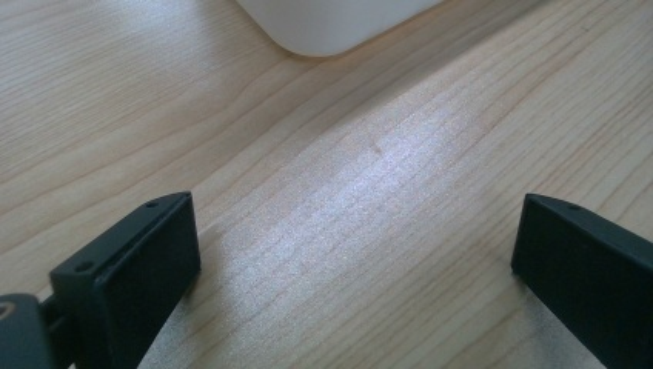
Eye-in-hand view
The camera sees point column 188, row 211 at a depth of 3.2 inches.
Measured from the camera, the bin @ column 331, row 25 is 4.6 inches away.
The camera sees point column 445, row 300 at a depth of 3.7 inches.
